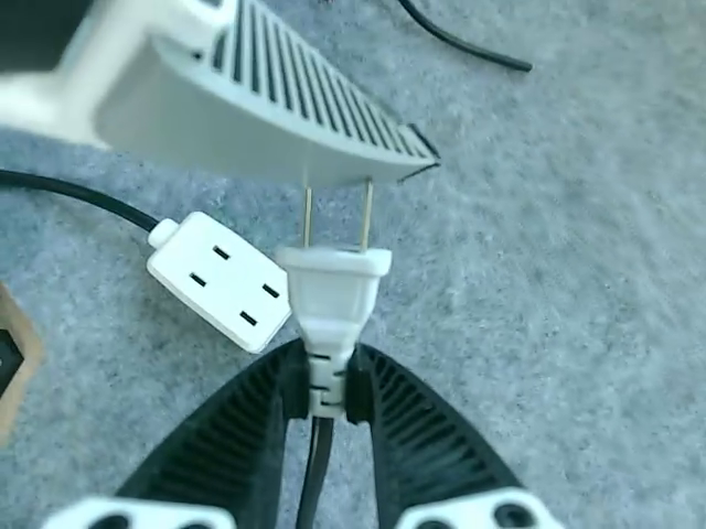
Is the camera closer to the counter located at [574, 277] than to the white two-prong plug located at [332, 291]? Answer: No.
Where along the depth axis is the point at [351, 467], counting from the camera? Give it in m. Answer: 0.179 m.
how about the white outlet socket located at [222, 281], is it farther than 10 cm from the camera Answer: Yes.
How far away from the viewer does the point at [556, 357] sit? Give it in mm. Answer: 197 mm.
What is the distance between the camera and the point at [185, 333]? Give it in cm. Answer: 18.3 cm.
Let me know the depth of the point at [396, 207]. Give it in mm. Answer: 204 mm.
